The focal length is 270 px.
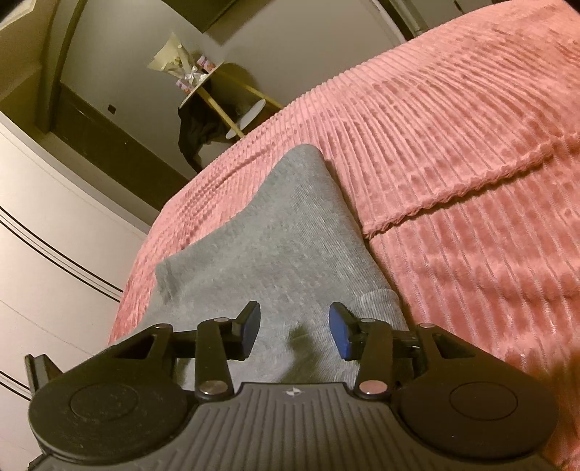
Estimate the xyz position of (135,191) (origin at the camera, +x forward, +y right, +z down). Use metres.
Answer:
(2.794, -1.899, -0.646)

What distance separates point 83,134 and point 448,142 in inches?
132.87

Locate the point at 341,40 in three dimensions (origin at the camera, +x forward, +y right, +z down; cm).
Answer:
(133.5, 30.7, -130.5)

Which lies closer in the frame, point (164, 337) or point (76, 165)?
point (164, 337)

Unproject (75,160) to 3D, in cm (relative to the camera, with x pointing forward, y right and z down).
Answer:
(232.6, -261.9, -101.7)

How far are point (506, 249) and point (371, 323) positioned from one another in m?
0.111

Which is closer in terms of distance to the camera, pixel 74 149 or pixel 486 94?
pixel 486 94

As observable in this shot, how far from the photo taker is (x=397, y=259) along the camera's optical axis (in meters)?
0.181

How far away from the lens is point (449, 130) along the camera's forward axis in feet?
0.633

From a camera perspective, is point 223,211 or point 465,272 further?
point 223,211

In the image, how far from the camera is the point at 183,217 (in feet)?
1.966

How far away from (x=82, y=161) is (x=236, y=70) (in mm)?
2289

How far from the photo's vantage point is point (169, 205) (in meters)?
0.785

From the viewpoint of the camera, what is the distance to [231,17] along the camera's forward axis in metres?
1.269

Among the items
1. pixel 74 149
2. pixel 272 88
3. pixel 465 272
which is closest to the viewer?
pixel 465 272

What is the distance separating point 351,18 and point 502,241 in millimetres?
1761

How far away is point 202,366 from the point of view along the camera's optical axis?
6.5 centimetres

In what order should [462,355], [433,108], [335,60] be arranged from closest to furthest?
[462,355]
[433,108]
[335,60]

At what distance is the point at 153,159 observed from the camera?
7.983 ft

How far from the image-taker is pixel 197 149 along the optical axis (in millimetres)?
1834

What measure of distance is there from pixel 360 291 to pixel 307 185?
0.106m

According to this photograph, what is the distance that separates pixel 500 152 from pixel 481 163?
2.0 cm

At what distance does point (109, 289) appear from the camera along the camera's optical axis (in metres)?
1.281
